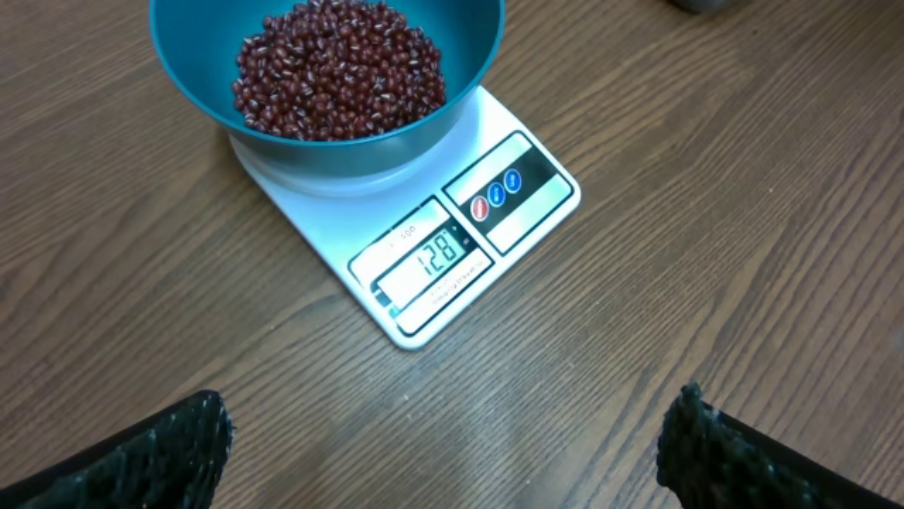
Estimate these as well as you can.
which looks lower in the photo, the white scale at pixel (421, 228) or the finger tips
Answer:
the finger tips
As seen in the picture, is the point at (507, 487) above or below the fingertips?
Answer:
below
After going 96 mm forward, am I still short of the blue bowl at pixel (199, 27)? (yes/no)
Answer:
yes
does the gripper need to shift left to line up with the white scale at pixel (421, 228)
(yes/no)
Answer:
yes
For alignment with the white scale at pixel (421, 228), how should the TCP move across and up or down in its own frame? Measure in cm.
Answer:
left 1.9 cm, down 3.2 cm
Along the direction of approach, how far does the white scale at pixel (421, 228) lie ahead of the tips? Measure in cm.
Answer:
18.0 cm
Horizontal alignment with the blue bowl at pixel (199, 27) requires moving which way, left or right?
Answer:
left
